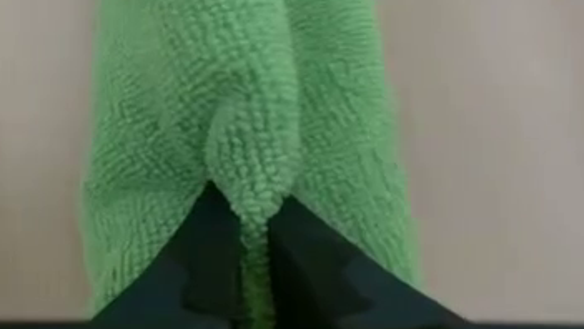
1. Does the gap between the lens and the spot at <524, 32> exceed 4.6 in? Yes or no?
Yes.
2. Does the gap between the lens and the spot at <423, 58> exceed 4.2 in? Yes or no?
Yes.
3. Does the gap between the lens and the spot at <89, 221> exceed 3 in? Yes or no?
Yes.
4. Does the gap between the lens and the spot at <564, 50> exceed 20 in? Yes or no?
No.
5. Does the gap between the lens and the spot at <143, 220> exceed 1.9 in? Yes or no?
Yes.
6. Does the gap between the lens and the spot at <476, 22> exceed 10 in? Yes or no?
No.
